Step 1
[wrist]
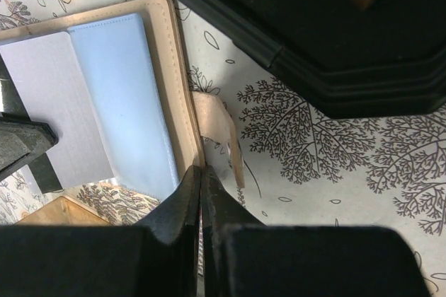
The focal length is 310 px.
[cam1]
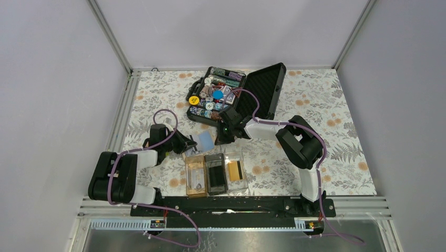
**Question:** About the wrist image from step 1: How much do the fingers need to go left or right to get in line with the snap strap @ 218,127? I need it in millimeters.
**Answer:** Right by 8 mm

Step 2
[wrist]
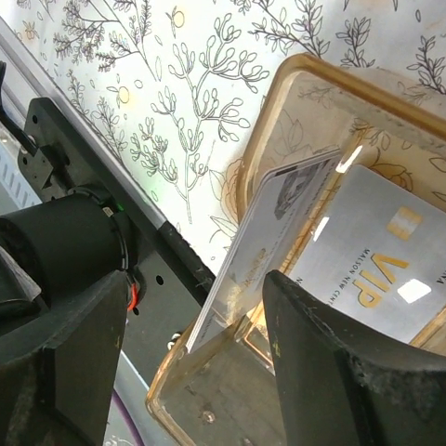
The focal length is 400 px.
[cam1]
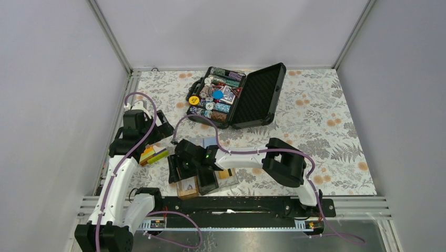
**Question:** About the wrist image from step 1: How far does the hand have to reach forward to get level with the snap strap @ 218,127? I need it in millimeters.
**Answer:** 7 mm

